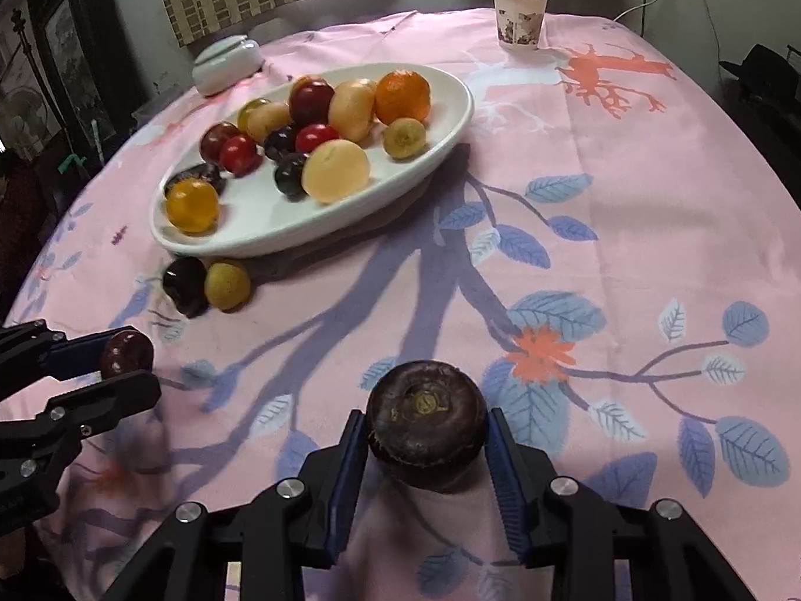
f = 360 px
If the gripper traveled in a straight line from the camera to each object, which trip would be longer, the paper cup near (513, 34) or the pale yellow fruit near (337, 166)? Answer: the paper cup
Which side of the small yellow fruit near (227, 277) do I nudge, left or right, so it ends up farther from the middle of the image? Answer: right
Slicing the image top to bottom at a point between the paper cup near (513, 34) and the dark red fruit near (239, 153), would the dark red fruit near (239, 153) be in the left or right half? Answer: left
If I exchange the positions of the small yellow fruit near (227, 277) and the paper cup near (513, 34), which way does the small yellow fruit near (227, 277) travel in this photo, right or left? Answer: right
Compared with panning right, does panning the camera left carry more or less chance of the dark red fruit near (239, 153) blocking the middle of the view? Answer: more
